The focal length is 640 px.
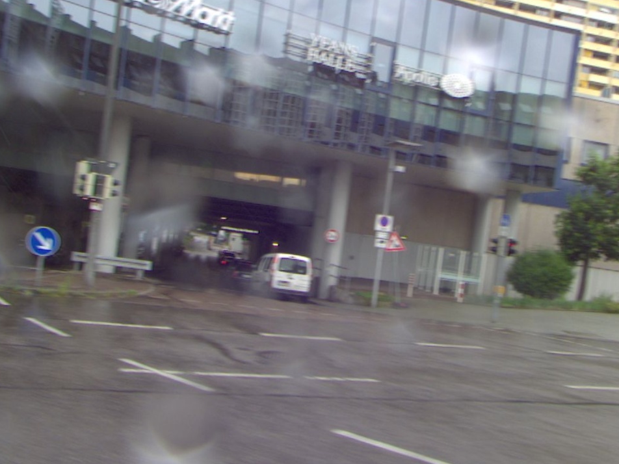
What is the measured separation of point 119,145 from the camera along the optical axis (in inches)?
978

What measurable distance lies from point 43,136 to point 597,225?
27.4 m

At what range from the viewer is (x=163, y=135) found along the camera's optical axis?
93.5 feet

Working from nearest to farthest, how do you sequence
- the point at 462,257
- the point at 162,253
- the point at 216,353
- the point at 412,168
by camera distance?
the point at 216,353 → the point at 412,168 → the point at 462,257 → the point at 162,253

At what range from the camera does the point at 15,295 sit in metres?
13.1

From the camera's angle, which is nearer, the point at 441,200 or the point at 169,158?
the point at 169,158

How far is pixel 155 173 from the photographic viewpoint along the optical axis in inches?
1317

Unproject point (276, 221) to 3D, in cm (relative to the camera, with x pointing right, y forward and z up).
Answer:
(-230, 4461, 67)

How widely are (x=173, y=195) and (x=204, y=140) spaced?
8.07 metres

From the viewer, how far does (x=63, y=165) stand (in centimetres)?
3272

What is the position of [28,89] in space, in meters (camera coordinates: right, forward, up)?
(-9.23, 21.49, 4.49)

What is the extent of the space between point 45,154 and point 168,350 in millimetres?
27390

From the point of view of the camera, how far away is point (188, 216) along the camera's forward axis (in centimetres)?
5302

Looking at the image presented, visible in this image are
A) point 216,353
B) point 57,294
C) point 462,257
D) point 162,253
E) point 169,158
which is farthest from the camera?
point 162,253

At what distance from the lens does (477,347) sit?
41.5ft

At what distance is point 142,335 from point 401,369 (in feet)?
12.4

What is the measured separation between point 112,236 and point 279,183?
455 inches

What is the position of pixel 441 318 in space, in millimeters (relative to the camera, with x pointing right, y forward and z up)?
(4426, 21316, -2801)

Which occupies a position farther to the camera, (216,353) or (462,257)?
(462,257)

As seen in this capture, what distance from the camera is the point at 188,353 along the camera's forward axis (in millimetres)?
8149

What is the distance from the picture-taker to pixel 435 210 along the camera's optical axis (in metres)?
35.7

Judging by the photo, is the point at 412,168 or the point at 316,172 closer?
the point at 412,168

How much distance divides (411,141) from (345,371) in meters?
20.2
